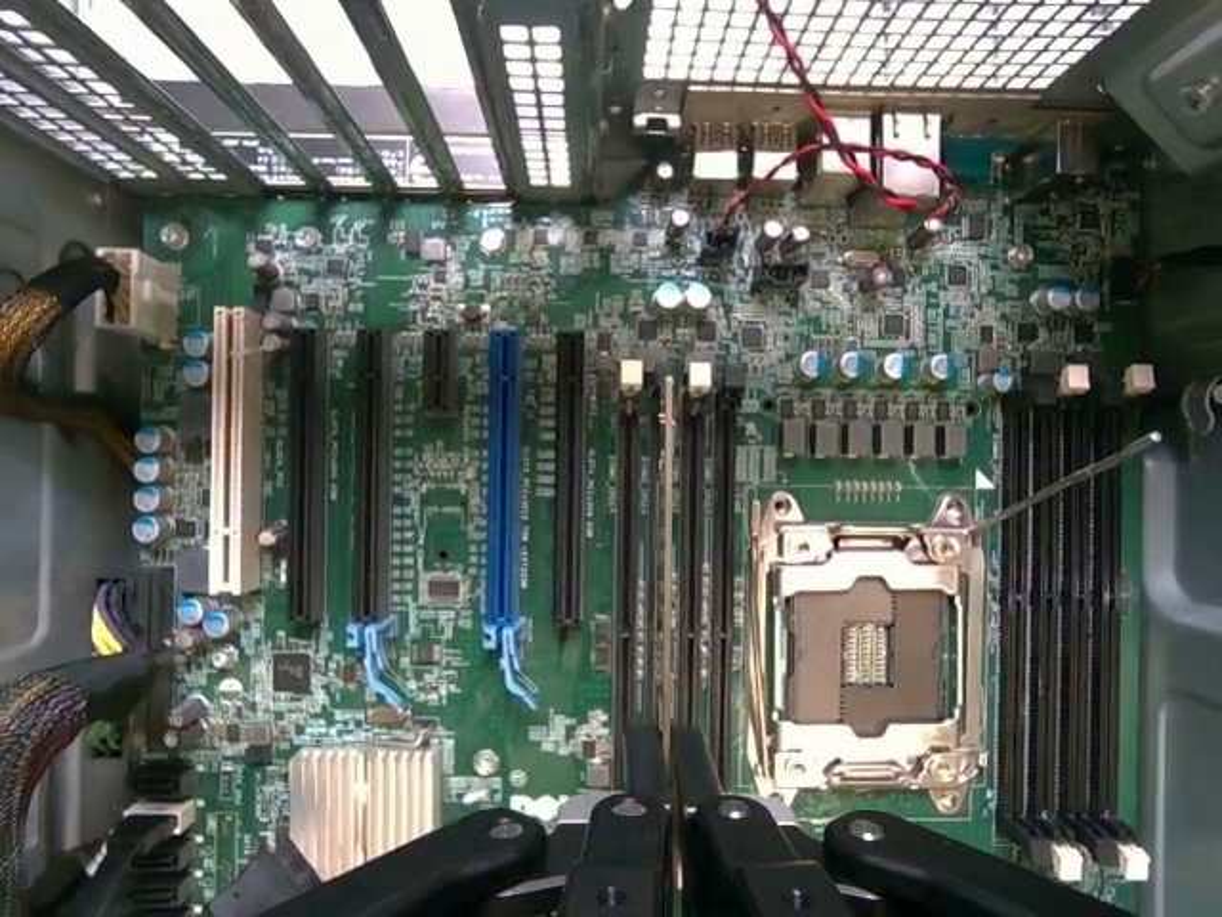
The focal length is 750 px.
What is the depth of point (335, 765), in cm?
23.2
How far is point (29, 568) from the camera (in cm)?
20.3
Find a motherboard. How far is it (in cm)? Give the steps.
Location: (510, 486)
Edge pixels: (138, 539), (1137, 541)
Apparent span = sqrt((1137 - 138)**2 + (541 - 539)**2) = 999 px
Actual span ~ 31.9 cm
Depth = focal length * actual span / apparent span = 750 * 31.9 / 999 = 23.9 cm
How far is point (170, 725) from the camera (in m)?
0.226
